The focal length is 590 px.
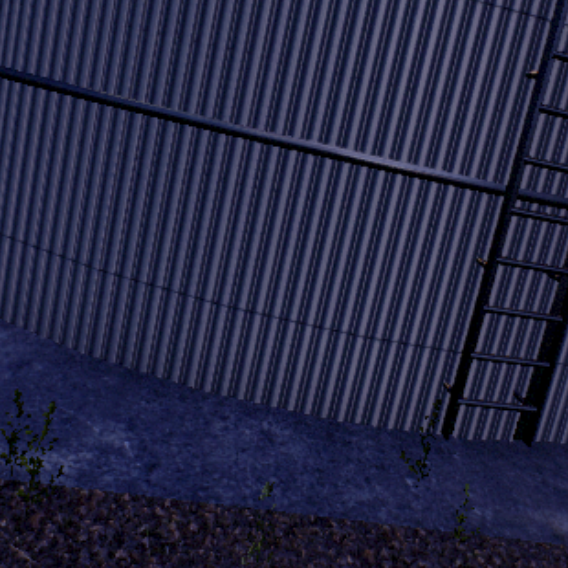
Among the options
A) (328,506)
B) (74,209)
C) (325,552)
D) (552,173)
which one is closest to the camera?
(325,552)

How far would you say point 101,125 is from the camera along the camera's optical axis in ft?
20.4

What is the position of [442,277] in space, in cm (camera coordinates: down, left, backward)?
(-9, -168, -608)

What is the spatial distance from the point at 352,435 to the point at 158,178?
3.34 metres

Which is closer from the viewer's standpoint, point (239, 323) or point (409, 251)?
point (409, 251)

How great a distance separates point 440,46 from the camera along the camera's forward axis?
5321 mm

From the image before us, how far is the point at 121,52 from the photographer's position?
595 centimetres

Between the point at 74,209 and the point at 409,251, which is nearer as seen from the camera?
the point at 409,251

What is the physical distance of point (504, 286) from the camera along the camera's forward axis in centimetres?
614

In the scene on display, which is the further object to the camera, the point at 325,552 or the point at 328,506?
the point at 328,506

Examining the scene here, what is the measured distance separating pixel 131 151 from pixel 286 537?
3.93 m

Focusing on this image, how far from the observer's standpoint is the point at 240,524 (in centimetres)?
472

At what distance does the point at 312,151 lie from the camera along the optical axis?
5.72m

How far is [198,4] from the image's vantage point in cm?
559

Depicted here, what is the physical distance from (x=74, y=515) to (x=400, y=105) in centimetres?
432

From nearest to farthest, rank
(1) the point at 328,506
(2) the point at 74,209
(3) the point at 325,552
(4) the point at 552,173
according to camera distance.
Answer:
(3) the point at 325,552 < (1) the point at 328,506 < (4) the point at 552,173 < (2) the point at 74,209

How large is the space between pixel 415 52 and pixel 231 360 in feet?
12.1

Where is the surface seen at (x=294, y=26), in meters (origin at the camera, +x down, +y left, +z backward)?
(-2.52, -0.10, -5.42)

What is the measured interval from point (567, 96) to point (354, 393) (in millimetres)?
3810

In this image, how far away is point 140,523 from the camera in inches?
179

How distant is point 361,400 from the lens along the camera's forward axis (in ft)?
21.3

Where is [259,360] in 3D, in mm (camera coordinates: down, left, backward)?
(758, 227, -6453)

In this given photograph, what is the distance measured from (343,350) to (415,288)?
3.28 ft
